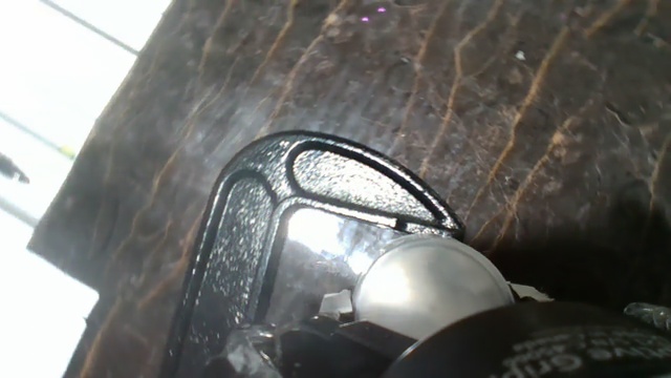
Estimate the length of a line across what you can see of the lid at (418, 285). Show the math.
Real span: about 5.7 cm
Edge pixels: (354, 312), (484, 259)
Apparent span = sqrt((484 - 354)^2 + (312 - 259)^2) = 140 px
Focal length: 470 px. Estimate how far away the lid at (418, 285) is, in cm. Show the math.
Depth = focal length * real span / apparent span = 470 * 5.7 / 140 = 19.1 cm
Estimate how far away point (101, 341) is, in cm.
27.2
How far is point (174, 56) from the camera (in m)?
0.28
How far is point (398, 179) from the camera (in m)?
0.25
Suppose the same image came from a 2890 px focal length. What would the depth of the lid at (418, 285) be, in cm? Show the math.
Depth = focal length * real span / apparent span = 2890 * 5.7 / 140 = 117.7 cm
